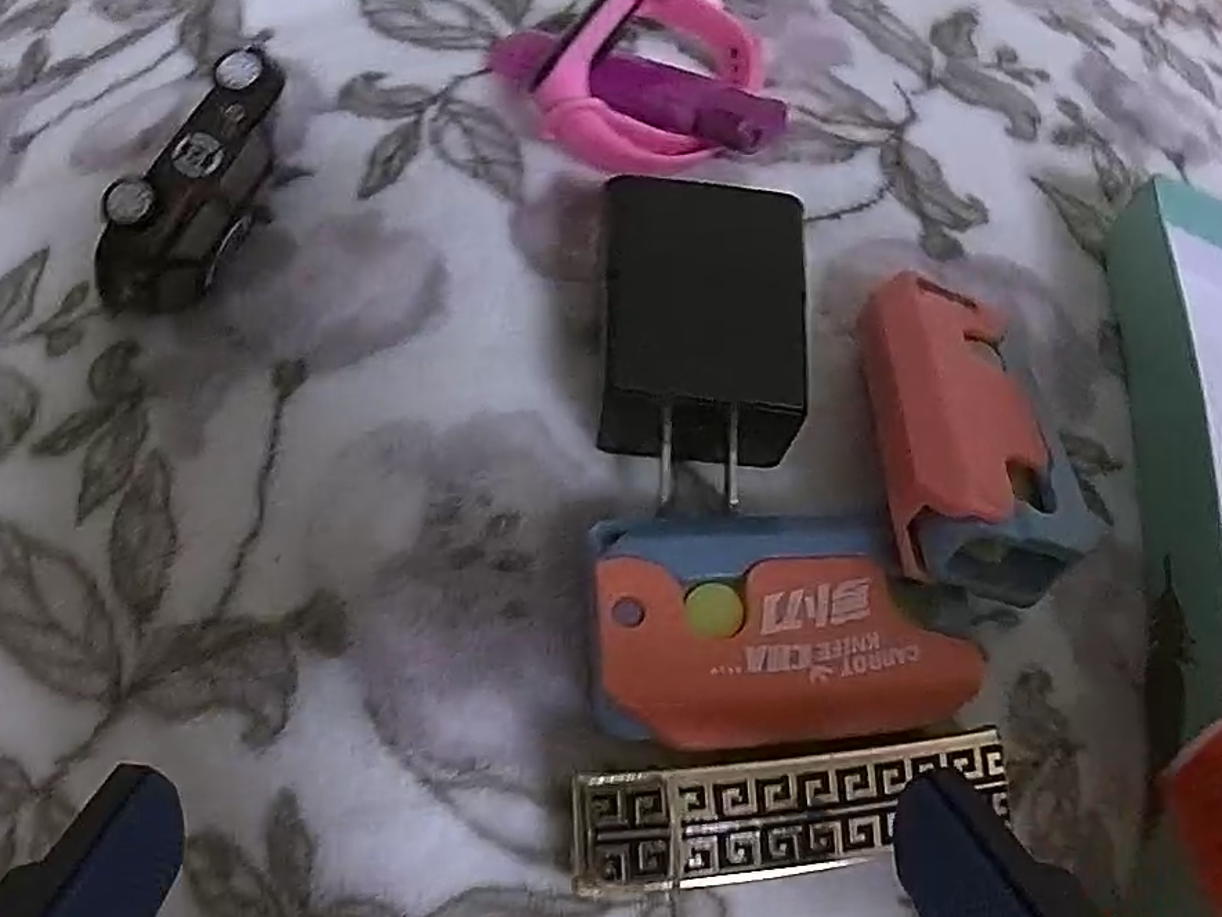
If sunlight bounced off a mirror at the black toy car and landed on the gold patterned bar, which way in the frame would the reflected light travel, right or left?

right

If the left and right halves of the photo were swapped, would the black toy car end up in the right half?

yes

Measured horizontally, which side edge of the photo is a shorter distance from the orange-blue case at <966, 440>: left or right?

right

